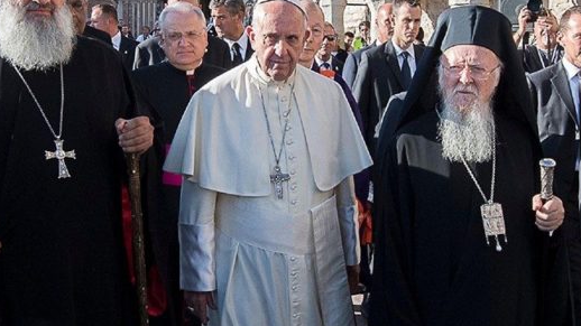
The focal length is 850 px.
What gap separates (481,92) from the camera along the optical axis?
2.84 meters

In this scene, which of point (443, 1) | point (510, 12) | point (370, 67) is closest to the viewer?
point (370, 67)

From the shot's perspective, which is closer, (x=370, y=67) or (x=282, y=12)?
(x=282, y=12)

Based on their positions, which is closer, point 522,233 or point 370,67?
point 522,233

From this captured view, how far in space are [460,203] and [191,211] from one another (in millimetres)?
950

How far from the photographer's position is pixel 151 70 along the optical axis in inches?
171

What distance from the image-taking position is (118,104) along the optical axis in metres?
3.01

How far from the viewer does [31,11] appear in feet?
9.22

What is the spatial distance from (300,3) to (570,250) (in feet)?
6.77

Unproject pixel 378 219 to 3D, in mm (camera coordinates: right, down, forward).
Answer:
(294, 188, 2919)

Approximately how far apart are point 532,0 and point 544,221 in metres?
6.14

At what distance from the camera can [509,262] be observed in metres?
2.86

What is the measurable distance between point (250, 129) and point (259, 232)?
374 mm

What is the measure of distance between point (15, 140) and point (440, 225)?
1.42 metres

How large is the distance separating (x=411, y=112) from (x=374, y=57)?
254 centimetres

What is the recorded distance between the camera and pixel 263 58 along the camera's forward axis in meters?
3.06

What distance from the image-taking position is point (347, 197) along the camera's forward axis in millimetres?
3274

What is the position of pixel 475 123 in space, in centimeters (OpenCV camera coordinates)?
(60, -13, 286)

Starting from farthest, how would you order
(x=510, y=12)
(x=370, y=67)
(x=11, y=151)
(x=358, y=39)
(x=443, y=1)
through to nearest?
(x=443, y=1)
(x=358, y=39)
(x=510, y=12)
(x=370, y=67)
(x=11, y=151)

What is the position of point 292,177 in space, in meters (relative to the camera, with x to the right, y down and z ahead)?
(0.00, 0.05, 3.09)

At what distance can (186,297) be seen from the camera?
308 cm

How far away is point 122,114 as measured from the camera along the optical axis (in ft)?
9.95

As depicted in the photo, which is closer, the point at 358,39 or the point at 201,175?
the point at 201,175
